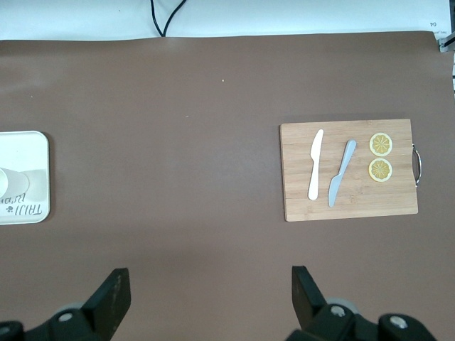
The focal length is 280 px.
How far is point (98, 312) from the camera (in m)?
0.11
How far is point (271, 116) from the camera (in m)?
0.68
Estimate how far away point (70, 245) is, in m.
0.65
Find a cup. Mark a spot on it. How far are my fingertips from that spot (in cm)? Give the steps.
Where the fingertips would meet: at (211, 271), depth ≈ 16.4 cm
Cup: at (15, 182), depth ≈ 60.2 cm
Ahead = object depth - fingertip depth = 60.2 - 16.4 = 43.8 cm
Right of the fingertips ≈ -46.2 cm
Down from the fingertips ≈ -3.5 cm
Total distance = √(ahead² + right² + down²) = √(43.8² + (-46.2)² + (-3.5)²) = 63.8 cm
